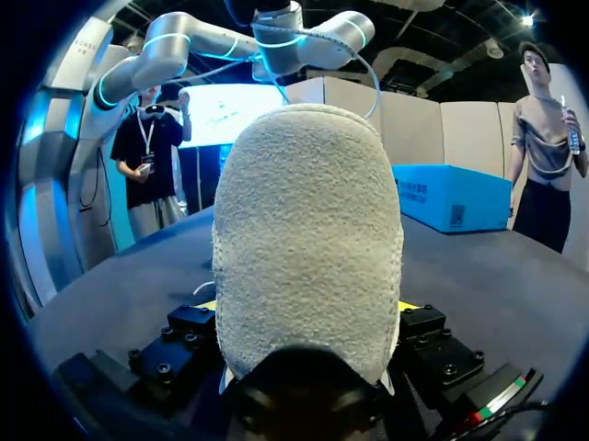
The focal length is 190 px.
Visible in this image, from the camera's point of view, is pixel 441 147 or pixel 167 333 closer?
pixel 167 333

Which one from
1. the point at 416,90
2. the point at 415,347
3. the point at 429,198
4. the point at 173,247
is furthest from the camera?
the point at 416,90

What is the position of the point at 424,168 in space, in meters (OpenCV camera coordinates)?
(0.276, -0.136, 0.381)

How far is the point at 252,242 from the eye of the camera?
6.1 cm

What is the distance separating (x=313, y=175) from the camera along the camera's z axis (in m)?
0.062

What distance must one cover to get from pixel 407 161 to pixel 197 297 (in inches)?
86.40

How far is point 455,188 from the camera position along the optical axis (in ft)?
0.992

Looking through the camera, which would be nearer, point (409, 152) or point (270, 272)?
point (270, 272)

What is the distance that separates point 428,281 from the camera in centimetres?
17.8

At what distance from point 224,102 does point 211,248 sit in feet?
5.815

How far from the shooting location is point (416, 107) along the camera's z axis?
64.74 inches

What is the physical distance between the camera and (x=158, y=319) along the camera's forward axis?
0.385ft

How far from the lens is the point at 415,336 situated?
0.065 meters

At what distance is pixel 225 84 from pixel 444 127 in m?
2.435

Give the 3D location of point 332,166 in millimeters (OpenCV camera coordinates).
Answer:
(8, -20, 62)

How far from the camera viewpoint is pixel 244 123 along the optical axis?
157.8 cm

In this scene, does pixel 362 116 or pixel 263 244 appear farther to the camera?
pixel 362 116

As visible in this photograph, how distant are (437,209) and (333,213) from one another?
0.395m

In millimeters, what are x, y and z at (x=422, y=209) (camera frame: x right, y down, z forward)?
(277, -41, 405)

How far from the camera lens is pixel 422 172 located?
0.392 metres

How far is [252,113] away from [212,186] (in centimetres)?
86.8

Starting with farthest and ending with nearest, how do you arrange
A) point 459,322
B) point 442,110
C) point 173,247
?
point 442,110 > point 173,247 > point 459,322

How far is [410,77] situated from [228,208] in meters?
5.618
